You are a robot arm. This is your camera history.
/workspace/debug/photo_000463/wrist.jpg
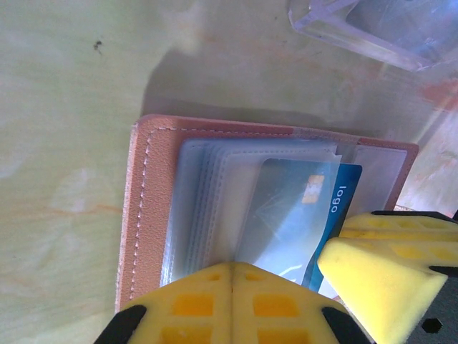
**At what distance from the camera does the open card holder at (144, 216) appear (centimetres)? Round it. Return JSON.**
{"estimate_cm": 8}

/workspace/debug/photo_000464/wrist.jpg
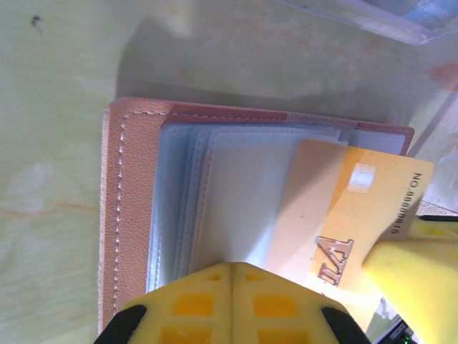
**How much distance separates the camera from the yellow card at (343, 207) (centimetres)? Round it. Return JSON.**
{"estimate_cm": 11}

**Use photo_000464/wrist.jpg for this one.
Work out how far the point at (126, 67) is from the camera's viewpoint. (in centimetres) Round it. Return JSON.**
{"estimate_cm": 6}

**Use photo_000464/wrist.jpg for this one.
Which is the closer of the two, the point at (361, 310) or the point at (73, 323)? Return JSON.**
{"estimate": "point at (73, 323)"}

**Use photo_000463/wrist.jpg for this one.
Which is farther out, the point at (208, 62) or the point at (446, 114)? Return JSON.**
{"estimate": "point at (446, 114)"}

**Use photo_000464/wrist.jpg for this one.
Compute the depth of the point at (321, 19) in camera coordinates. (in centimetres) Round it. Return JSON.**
{"estimate_cm": 9}

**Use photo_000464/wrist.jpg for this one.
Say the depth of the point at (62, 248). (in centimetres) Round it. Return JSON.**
{"estimate_cm": 7}

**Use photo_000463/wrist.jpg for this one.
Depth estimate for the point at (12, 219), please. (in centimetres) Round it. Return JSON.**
{"estimate_cm": 6}

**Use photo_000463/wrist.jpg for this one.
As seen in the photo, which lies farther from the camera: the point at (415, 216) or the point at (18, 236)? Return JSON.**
{"estimate": "point at (415, 216)"}

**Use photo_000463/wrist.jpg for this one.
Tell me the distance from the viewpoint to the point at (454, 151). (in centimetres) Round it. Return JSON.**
{"estimate_cm": 27}

